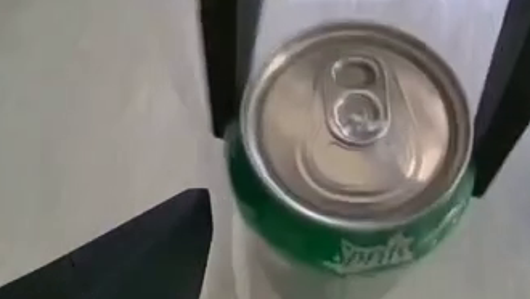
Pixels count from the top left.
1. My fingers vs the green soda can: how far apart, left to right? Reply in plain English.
It's 7 mm left.
